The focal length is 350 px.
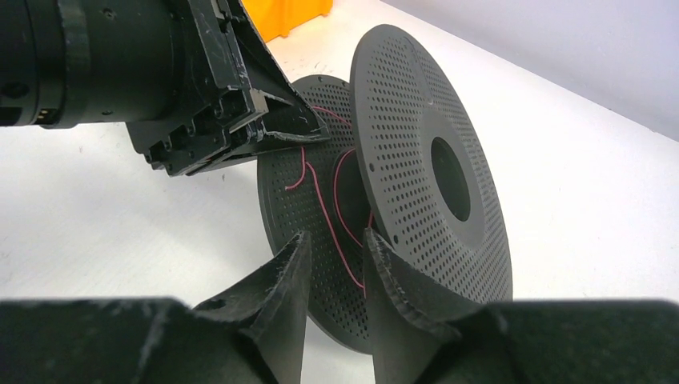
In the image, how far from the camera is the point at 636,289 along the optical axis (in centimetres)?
32.9

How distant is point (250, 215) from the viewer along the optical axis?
30.3 cm

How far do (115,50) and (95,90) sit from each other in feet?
0.05

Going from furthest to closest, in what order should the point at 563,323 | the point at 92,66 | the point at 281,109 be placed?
the point at 281,109, the point at 92,66, the point at 563,323

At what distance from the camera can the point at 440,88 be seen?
9.20 inches

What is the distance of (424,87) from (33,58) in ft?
0.60

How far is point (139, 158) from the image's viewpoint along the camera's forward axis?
317 mm

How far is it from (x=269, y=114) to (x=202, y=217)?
15.2 centimetres

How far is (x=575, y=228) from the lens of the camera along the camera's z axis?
0.36 meters

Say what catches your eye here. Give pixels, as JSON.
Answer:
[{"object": "thin reddish wire", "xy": [324, 211]}]

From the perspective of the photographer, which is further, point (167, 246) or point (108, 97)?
point (167, 246)

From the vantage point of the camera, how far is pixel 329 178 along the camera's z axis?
214 millimetres

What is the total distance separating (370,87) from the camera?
16.5cm

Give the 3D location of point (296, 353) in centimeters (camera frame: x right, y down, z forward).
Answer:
(-1.2, 4.4, 9.6)

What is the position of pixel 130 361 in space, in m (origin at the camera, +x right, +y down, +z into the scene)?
(-0.018, 0.014, 0.030)

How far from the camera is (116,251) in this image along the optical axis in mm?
265

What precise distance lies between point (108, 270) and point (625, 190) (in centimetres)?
53.9

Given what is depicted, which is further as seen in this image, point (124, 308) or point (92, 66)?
point (92, 66)
